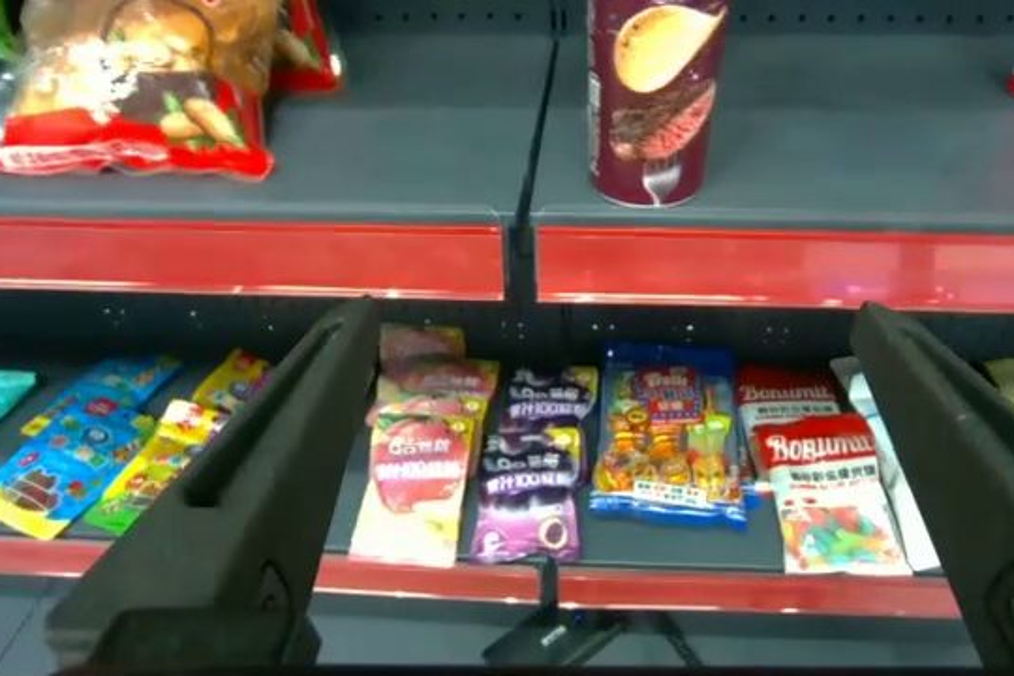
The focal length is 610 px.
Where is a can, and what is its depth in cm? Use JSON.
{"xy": [656, 38], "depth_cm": 27.5}
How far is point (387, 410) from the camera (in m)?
0.739
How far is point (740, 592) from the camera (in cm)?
62.6
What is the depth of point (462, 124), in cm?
41.3
